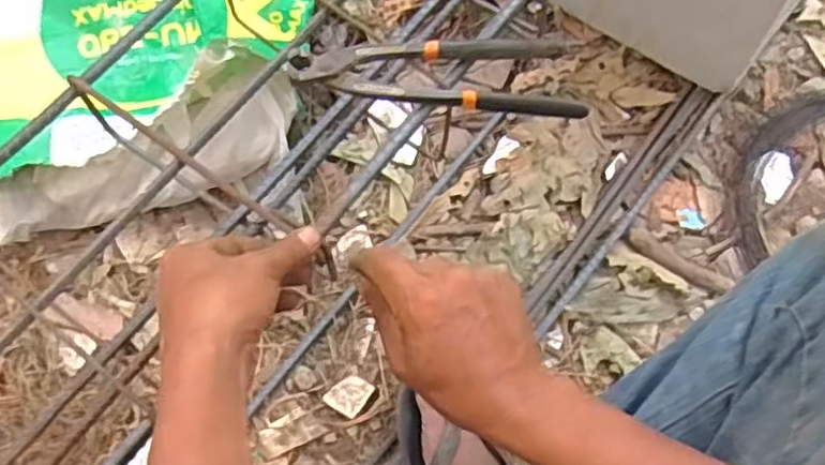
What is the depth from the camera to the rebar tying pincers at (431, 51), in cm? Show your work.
Edges: (296, 81), (567, 100)
Real size across the view ~ 20.2 cm
Size in the image = sqrt((567 - 296)**2 + (100 - 81)**2) = 272 px
Focal length ~ 720 px
Depth = focal length * real size / size in the image = 720 * 20.2 / 272 = 53.5 cm
